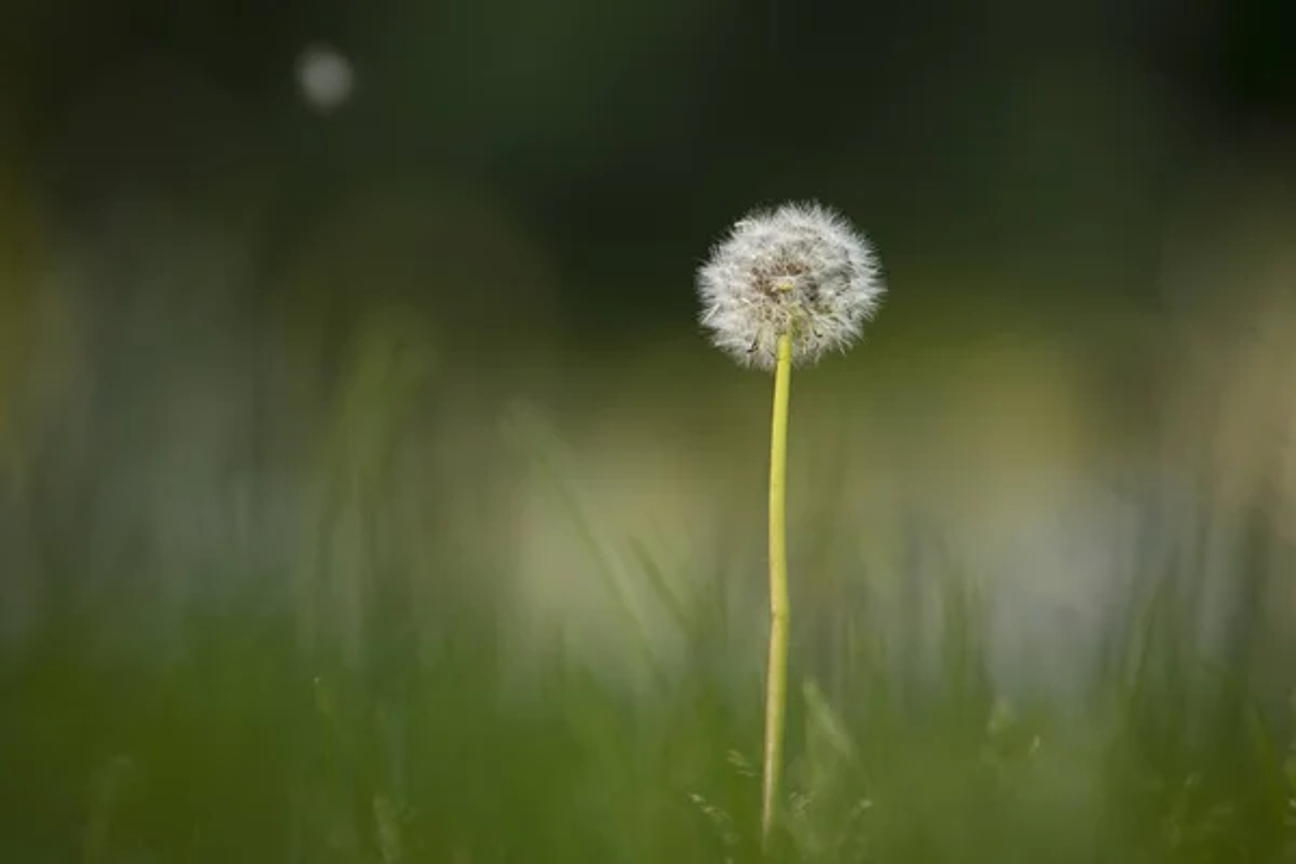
Prompt: Next, the distance between the point at (249, 623) and the green stem seen at (778, 588).
Response: around 204 mm

Prompt: Along the viewing direction, how far away is the point at (145, 564)?
Response: around 857 mm

Prompt: For the green stem seen at (778, 588) and the point at (1247, 556), which is farther from the camera?
Response: the point at (1247, 556)

Prompt: How much distance lies between the point at (1247, 556) and the point at (145, 564), point to point?
Response: around 335 mm

Prompt: How far off is the point at (249, 623) from whoever took this picture?
Response: around 778 mm

Prompt: The point at (752, 316): more than 1000 mm from the lens or not?
Response: no

